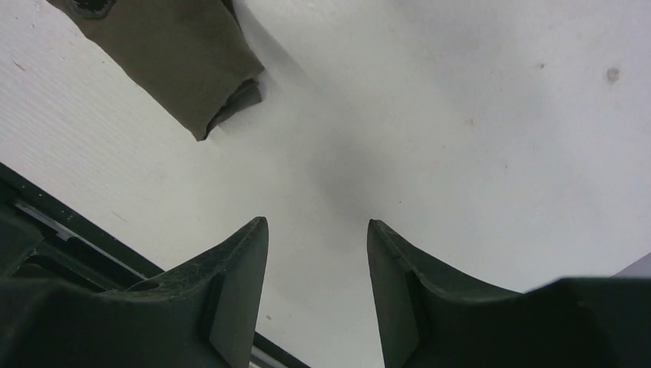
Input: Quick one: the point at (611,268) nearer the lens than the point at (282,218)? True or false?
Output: false
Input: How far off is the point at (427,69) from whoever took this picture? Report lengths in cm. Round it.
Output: Around 20 cm.
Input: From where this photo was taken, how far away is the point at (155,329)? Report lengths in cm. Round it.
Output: Approximately 5 cm.
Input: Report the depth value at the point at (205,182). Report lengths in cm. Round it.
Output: Its depth is about 21 cm.
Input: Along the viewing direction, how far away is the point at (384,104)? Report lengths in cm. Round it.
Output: 20 cm or so.
